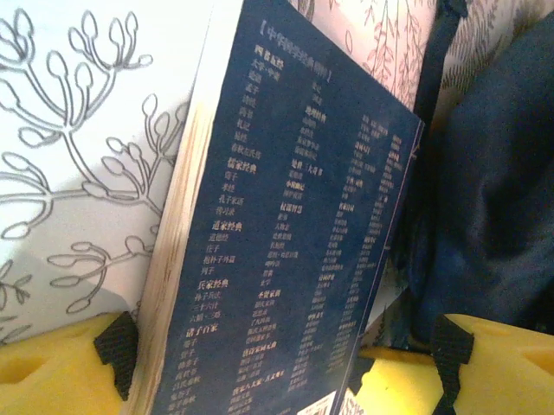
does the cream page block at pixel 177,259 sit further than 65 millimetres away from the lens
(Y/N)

Y

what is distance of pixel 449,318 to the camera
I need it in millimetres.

approx. 85 millimetres

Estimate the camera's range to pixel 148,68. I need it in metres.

approx. 0.081 metres

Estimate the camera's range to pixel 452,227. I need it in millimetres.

approx. 160 millimetres

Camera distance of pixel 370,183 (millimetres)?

approx. 143 millimetres

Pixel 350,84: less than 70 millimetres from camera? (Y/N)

N

